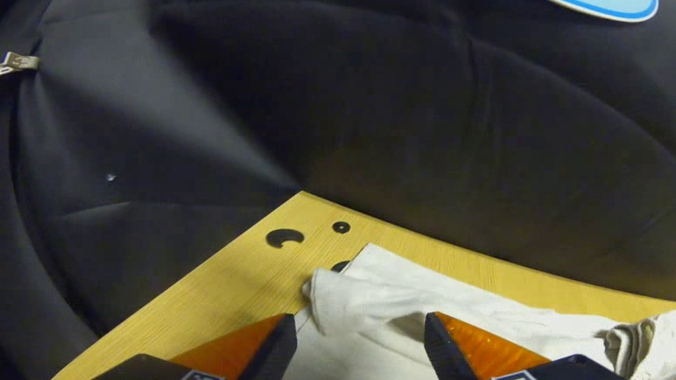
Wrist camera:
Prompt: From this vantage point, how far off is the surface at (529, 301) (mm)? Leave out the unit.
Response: 257

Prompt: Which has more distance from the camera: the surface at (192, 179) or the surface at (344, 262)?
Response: surface at (192, 179)

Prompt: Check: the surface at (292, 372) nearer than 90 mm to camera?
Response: No

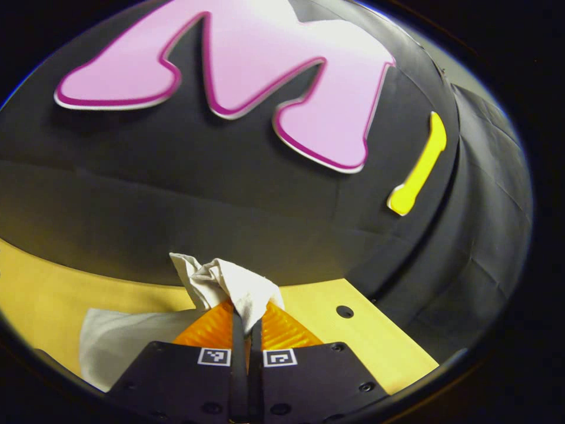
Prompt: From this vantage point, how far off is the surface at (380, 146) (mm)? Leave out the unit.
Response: 256

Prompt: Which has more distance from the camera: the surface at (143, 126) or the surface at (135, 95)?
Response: surface at (143, 126)

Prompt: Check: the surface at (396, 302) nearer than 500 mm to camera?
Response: No

